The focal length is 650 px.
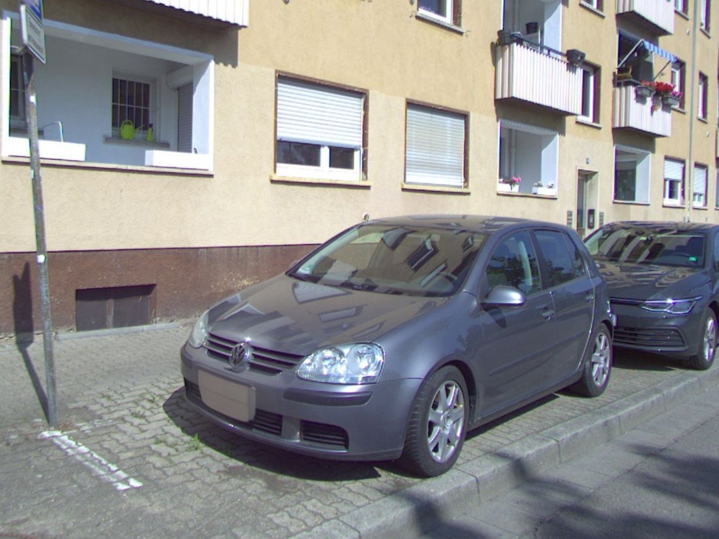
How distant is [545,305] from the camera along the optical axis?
15.7 feet

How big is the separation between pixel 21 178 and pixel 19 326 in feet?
4.66

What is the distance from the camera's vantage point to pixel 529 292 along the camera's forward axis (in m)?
4.24

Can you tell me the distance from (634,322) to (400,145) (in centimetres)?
477

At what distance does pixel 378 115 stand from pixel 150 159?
4166mm

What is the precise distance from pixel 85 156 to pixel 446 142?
6.96m

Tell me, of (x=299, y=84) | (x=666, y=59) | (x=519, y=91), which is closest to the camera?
(x=299, y=84)

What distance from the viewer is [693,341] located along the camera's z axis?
6932 mm

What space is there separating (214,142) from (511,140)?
9722 mm

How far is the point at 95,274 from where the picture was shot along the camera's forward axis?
665 centimetres

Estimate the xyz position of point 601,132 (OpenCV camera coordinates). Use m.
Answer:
(5.69, -3.18, 16.50)

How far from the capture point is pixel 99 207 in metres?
6.63

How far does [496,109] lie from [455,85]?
1.47 m

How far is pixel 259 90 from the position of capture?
825cm

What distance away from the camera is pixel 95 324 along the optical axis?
6.88 metres

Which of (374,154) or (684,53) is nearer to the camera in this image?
(374,154)

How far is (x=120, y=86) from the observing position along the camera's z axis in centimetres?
800

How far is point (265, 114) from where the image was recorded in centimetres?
839

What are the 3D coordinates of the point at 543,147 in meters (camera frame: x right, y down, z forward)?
(4.10, -2.69, 15.51)

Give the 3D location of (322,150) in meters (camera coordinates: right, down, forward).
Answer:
(-0.56, -1.68, 9.42)

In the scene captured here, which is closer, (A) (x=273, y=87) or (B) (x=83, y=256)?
(B) (x=83, y=256)

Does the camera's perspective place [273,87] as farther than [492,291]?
Yes

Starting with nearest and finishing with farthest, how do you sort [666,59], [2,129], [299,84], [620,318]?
[2,129] < [620,318] < [299,84] < [666,59]
